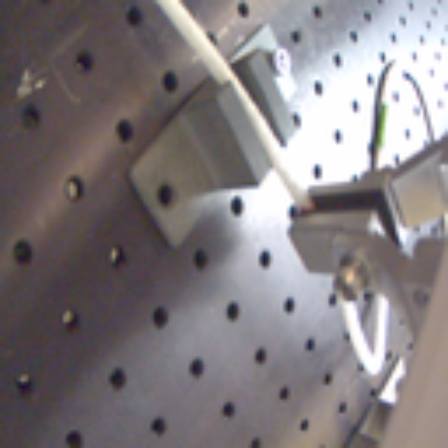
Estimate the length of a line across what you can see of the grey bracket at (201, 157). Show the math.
Real size: about 4.3 cm
Endpoints: (145, 201), (247, 121)
Size in the image = sqrt((247 - 145)^2 + (201 - 121)^2) = 130 px
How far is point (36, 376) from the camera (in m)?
0.11
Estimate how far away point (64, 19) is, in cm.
11.5
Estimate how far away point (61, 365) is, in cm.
11.8
